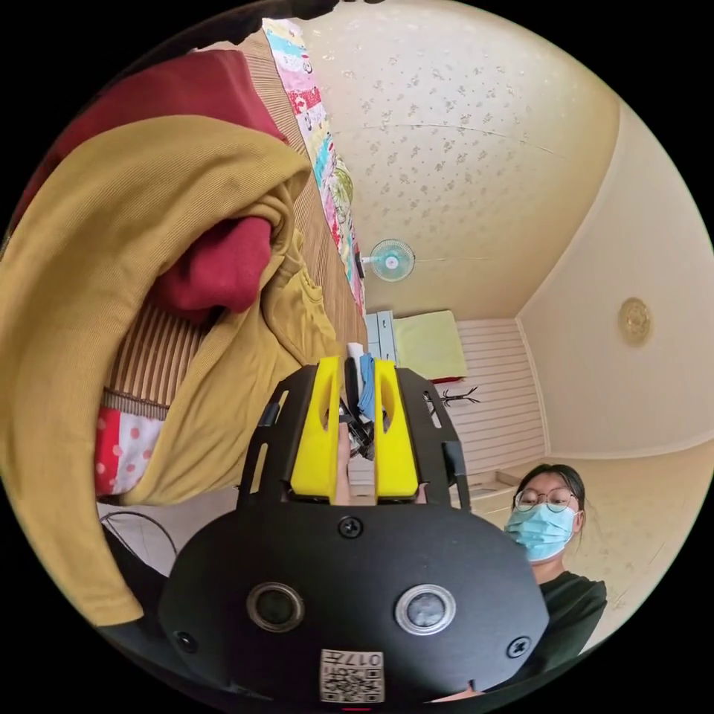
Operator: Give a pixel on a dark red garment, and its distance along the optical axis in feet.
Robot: <223, 268>, 0.5 ft
